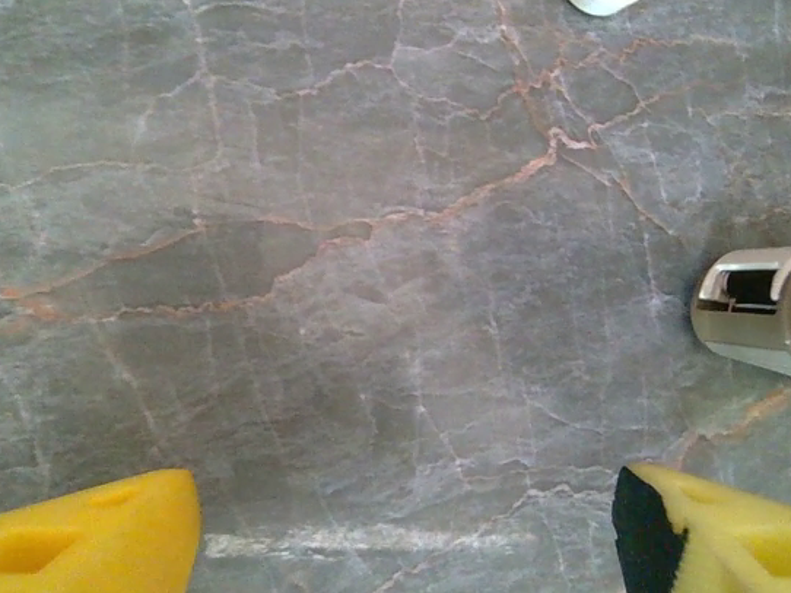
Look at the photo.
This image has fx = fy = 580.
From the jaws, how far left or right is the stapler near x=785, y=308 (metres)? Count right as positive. 0.089
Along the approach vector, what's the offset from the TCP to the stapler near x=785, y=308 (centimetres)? 5.0
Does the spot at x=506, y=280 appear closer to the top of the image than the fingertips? yes
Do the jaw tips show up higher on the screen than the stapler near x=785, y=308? no
